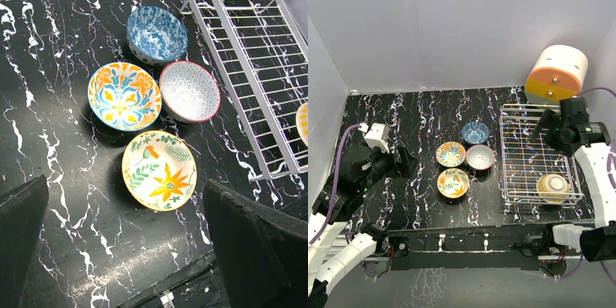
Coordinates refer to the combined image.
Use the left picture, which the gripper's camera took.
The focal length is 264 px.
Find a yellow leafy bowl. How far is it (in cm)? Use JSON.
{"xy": [159, 169], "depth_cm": 44.2}
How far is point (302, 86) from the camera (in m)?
0.63
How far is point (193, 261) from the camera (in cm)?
42.5
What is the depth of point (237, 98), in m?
0.47
